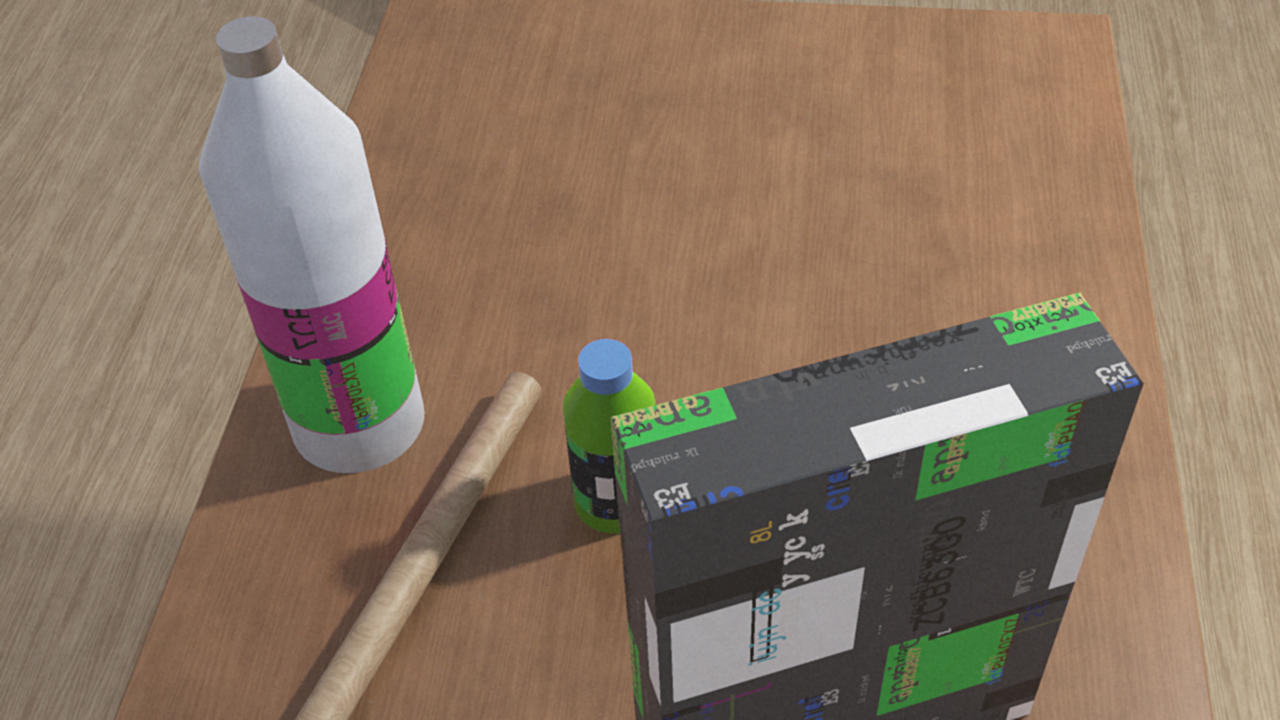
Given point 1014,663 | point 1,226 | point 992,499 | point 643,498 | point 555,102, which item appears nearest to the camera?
point 643,498

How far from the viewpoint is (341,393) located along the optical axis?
0.888 m

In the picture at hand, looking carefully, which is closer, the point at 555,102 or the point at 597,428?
the point at 597,428

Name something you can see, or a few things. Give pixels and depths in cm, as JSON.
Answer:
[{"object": "bottle", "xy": [592, 430], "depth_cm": 83.8}]

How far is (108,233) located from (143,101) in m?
0.349

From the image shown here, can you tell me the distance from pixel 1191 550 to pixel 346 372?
1473 mm

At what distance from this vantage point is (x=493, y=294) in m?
1.047

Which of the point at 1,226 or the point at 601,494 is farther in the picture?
the point at 1,226

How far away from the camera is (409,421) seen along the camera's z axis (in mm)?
947

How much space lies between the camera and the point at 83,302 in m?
2.380

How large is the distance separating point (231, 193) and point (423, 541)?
23.9cm

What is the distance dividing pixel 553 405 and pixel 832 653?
1.109ft

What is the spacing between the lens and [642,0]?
1.269m

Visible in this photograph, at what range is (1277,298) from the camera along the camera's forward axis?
2.291 meters

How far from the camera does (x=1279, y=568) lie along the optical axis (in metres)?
1.973

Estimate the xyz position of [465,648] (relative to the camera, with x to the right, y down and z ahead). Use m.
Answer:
(-0.102, 0.169, 0.860)

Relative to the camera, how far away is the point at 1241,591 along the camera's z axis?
6.404 feet

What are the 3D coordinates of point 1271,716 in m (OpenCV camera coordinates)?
(0.787, 0.444, 1.834)
